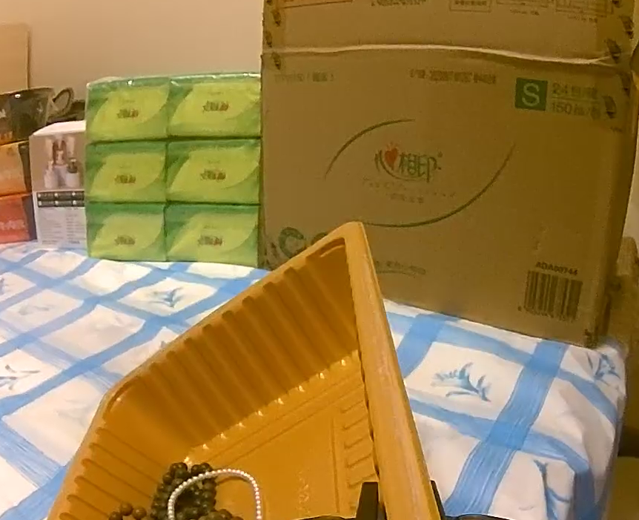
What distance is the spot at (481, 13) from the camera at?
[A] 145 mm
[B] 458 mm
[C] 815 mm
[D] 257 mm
B
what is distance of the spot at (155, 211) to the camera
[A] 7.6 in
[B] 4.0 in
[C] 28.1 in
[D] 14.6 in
C
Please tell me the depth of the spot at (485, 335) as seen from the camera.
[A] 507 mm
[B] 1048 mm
A
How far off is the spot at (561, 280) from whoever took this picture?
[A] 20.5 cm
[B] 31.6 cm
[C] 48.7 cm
C
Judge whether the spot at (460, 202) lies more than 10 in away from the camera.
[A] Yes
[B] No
A
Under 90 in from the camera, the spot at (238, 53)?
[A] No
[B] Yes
B
